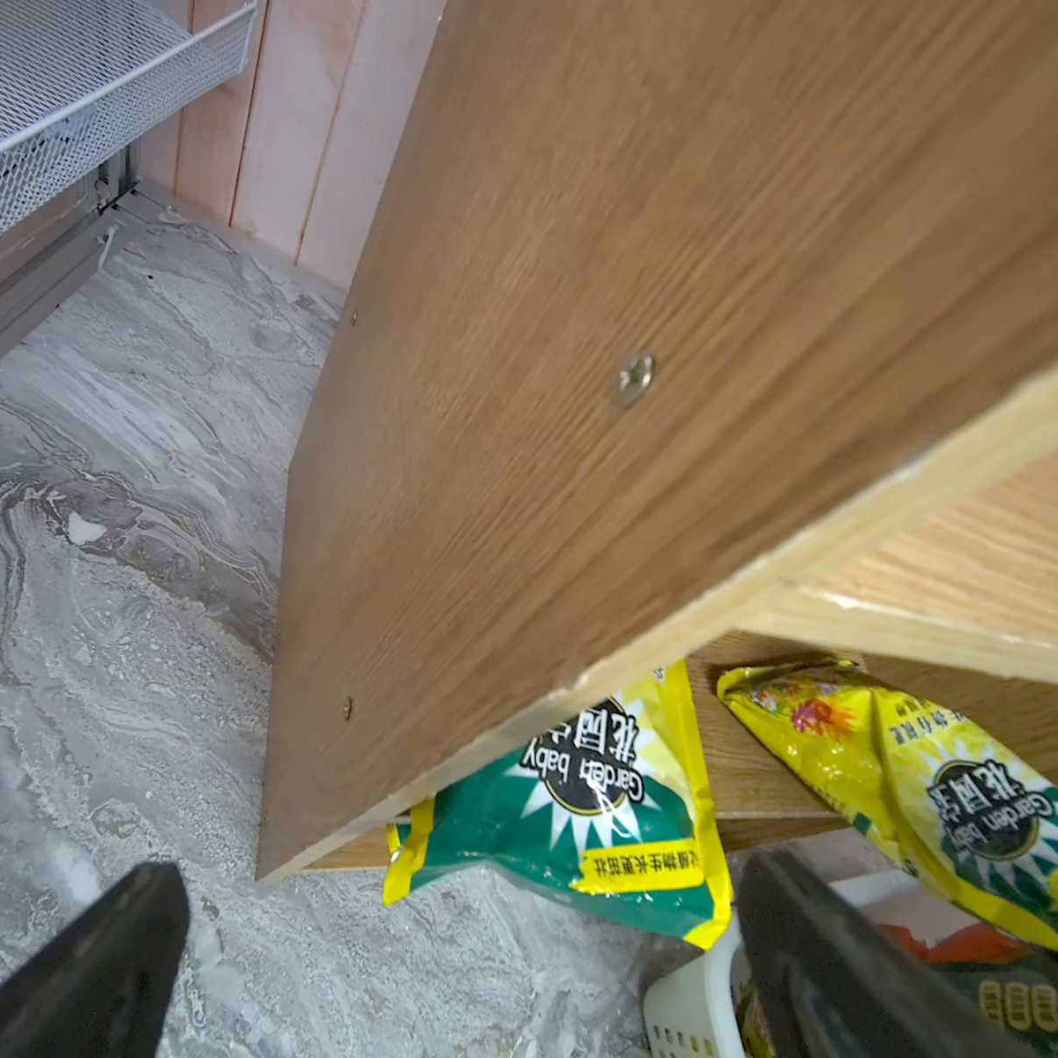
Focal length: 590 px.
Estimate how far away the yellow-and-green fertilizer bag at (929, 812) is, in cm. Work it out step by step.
True size ≈ 6.0 cm
Opposite edges: (896, 862), (985, 732)
Size in pixels = √((985 − 896)² + (862 − 732)²) = 158 px
Depth = focal length × true size / size in pixels = 590 × 6.0 / 158 = 22.4 cm
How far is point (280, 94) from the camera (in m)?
0.481
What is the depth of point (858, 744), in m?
0.247
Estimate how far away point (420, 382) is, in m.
0.190
